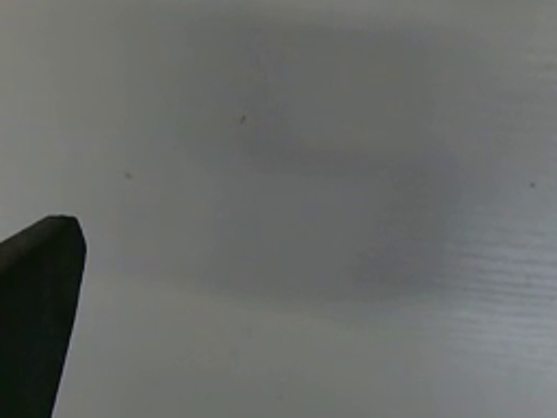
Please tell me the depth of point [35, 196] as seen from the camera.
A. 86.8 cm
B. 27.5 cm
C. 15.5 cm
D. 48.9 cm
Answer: B
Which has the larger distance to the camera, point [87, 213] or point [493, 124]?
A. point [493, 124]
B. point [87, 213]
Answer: B
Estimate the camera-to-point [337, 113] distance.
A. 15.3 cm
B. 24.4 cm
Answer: B
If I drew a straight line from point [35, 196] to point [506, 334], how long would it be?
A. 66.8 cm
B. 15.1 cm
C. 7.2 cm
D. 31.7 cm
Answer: B
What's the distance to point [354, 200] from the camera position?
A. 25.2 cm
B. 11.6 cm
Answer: A
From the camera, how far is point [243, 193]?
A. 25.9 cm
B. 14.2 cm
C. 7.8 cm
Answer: A
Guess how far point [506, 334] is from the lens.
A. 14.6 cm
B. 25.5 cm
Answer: B
